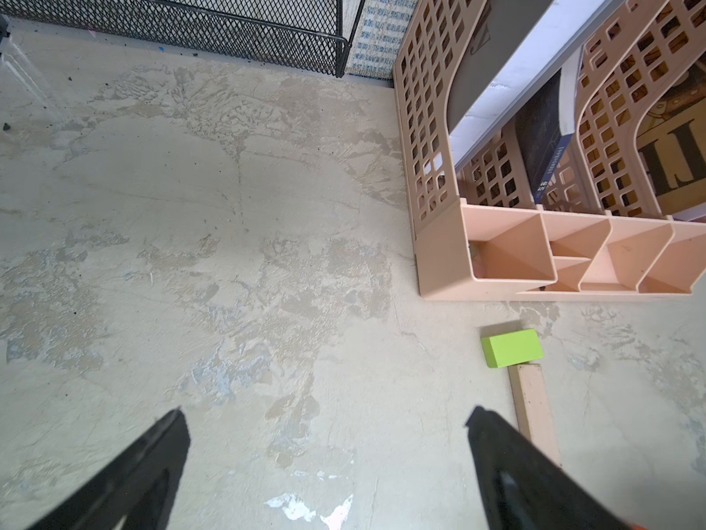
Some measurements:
Right now, the short lime-green block at pixel (512, 348) is 28.8cm from the gripper tips.
